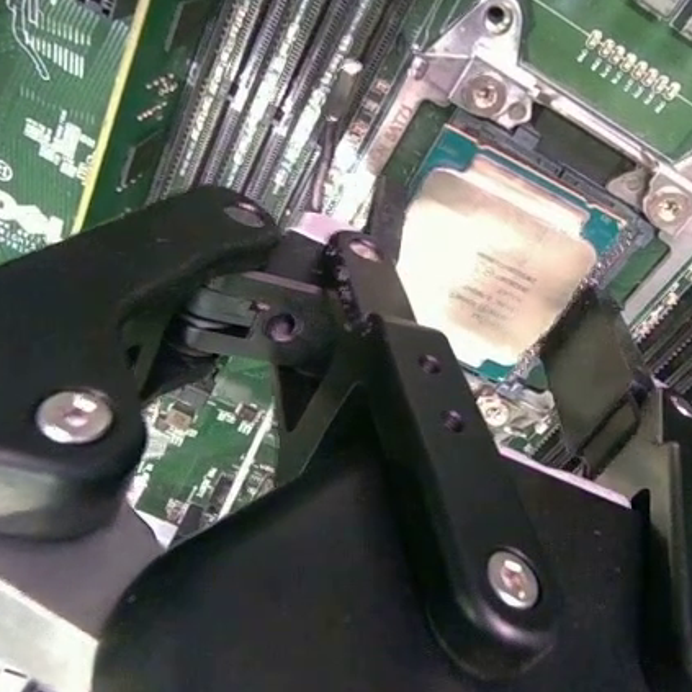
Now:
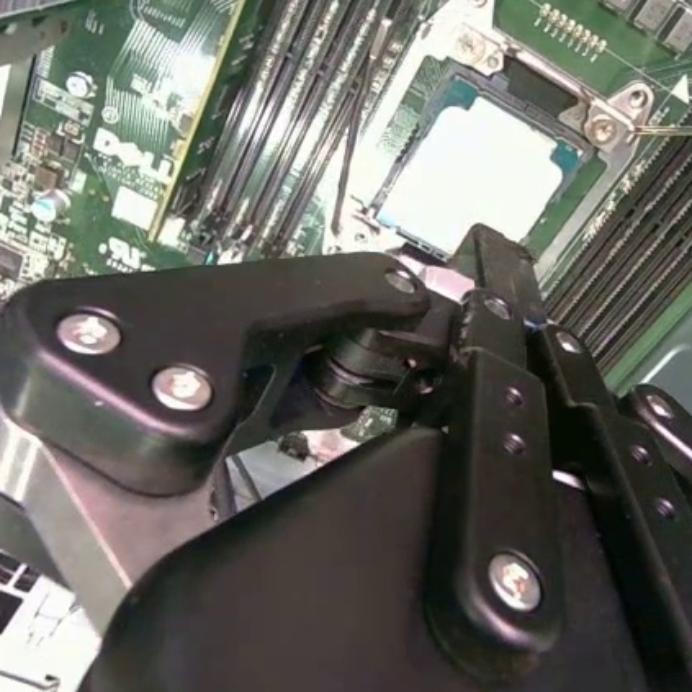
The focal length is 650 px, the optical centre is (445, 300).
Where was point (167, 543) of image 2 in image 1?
on the gripper
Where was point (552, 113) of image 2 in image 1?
[598, 181]
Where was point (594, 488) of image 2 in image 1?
on the gripper
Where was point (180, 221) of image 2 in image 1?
hidden
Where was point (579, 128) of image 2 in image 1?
[635, 201]
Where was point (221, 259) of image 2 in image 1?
hidden
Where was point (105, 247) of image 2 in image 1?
hidden
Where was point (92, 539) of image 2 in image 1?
on the gripper
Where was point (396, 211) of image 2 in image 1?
hidden
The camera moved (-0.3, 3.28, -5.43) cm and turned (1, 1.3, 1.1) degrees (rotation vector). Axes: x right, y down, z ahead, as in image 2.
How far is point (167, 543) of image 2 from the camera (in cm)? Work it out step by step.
In image 1: it moves with the camera, so can't triangulate
Depth by eye ≈ 6.4 cm
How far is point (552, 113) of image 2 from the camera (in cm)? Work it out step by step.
In image 1: (598, 181)
Lens distortion: small
With the camera's turn undone = (598, 181) rotated by (-1, -1.3, -1.1) degrees = (580, 191)
Disparity in y = 191 - 113 = 78 px
Pixels from centre = 191 - 300 = -109 px
Depth = (focal length · move down - pixels from centre · move ahead) / disparity = (650 · 3.28 - (-109) · (-5.43)) / 78 = (2132 - 591.87) / 78 = 1540.13 / 78 = 19.7 cm
